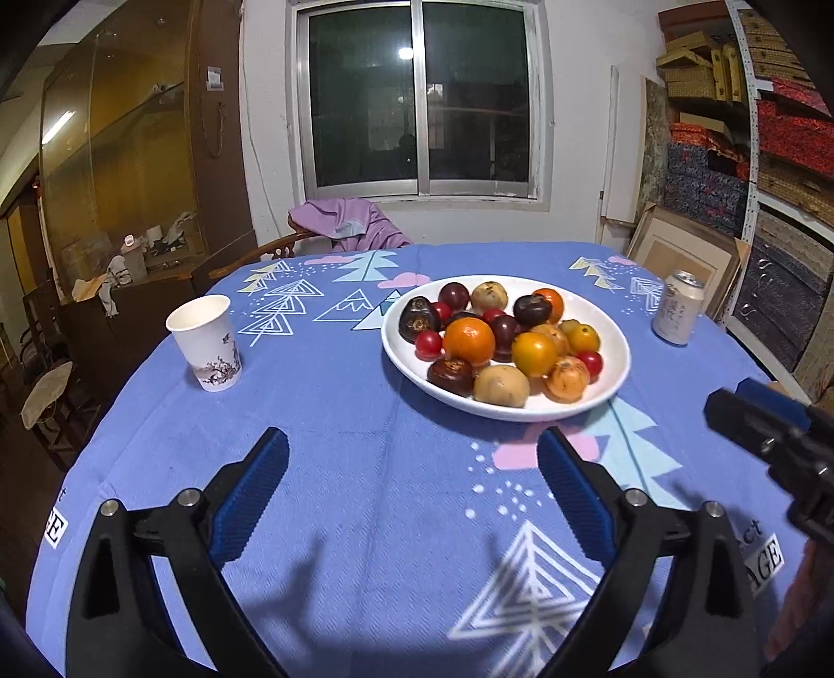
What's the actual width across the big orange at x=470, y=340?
4.6 cm

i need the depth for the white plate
36.0 cm

